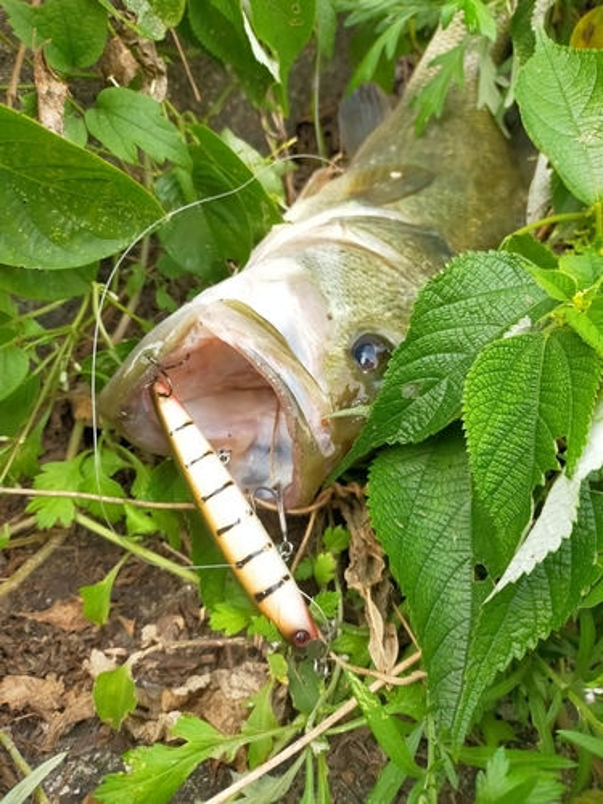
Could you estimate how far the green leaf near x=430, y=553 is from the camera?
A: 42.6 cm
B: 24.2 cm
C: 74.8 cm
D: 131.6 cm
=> A: 42.6 cm
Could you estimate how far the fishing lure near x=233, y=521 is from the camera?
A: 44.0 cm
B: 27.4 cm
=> A: 44.0 cm
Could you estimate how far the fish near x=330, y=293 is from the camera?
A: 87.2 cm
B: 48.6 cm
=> B: 48.6 cm
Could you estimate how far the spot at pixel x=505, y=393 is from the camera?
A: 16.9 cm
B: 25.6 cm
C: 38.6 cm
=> C: 38.6 cm
